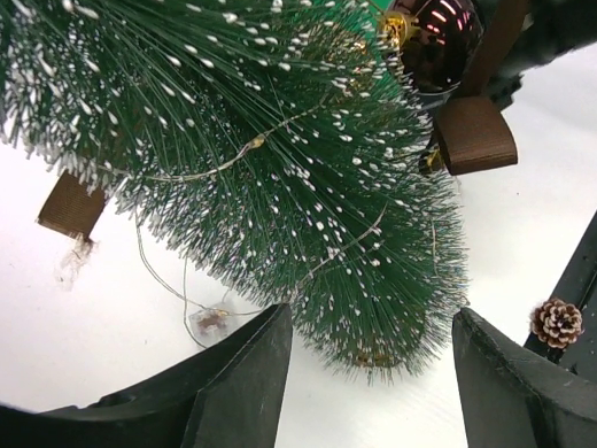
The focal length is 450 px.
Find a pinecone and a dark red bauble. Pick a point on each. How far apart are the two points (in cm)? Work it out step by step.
Pinecone: at (558, 318), depth ≈ 37.5 cm
Dark red bauble: at (448, 33), depth ≈ 15.0 cm
Difference in the image plane ≈ 18.3 cm
Depth difference = 37.5 − 15.0 = 22.5 cm
Straight-line distance = √(difference in the image plane² + depth difference²) = √(18.3² + 22.5²) = 29.0 cm
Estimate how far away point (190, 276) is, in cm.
41.7
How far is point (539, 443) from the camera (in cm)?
7.0
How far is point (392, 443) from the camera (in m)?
0.349
